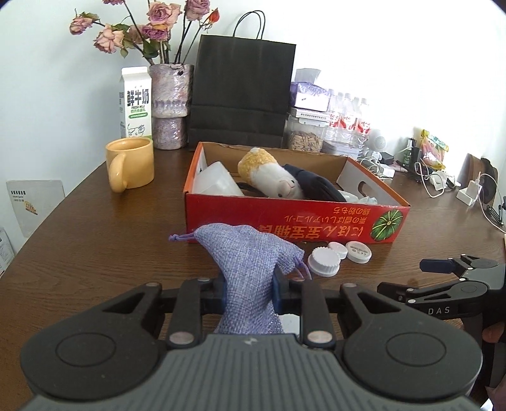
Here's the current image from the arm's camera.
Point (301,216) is 5.1 centimetres above the table.
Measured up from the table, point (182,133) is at 4.3 centimetres.
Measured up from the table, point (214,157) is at 4.2 centimetres.
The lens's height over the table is 19.3 centimetres.
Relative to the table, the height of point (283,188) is 6.0 centimetres.
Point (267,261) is 10.6 centimetres above the table.
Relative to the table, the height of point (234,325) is 9.0 centimetres.
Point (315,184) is 7.5 centimetres above the table.
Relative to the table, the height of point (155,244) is 0.0 centimetres.
